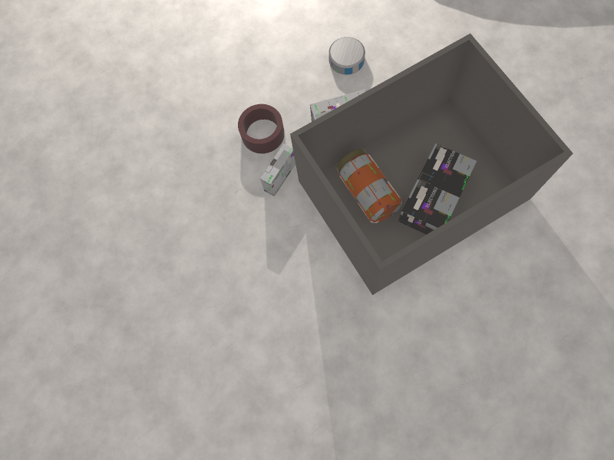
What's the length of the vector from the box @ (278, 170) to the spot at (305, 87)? 25.9 cm
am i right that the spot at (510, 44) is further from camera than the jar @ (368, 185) yep
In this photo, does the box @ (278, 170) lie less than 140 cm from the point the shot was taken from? yep
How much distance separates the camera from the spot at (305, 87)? 126.0 cm
